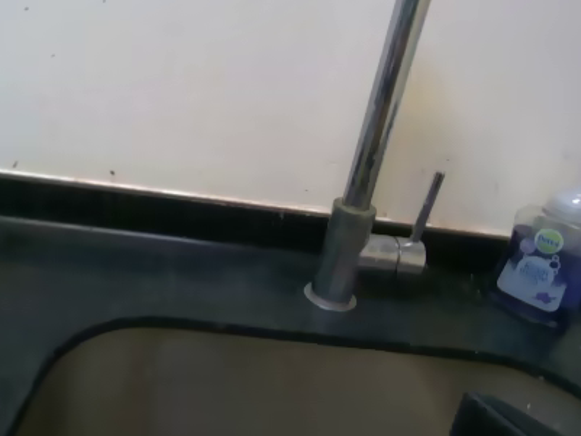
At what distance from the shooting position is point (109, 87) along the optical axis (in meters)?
0.440

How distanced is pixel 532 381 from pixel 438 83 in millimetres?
287

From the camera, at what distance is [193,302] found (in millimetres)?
402

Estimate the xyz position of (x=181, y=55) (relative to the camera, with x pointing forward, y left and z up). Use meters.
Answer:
(0.440, 0.102, 0.152)

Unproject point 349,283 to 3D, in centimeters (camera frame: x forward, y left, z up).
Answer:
(44.0, -5.2, -5.9)

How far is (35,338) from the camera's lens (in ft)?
1.051

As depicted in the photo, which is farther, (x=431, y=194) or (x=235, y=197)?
(x=235, y=197)

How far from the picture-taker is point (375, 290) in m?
0.491

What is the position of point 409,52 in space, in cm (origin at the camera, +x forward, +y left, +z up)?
(36.7, -8.5, 12.0)

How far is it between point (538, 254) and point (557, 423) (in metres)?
0.150

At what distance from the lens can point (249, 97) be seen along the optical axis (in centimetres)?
46.4

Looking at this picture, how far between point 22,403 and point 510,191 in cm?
51.3

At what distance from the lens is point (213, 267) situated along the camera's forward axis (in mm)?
461

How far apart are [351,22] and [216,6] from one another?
0.123 metres

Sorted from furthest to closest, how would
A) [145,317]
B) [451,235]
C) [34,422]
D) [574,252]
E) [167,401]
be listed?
1. [451,235]
2. [574,252]
3. [167,401]
4. [145,317]
5. [34,422]

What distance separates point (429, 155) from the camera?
1.720 feet

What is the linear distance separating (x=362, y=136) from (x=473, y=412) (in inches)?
12.47

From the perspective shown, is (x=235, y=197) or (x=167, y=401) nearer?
(x=167, y=401)

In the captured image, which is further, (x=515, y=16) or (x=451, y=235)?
(x=451, y=235)

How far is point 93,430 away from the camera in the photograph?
35.8 cm

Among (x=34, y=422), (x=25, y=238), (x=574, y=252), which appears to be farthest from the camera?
(x=574, y=252)

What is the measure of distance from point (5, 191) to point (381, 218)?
401 millimetres

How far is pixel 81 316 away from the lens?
0.353 metres
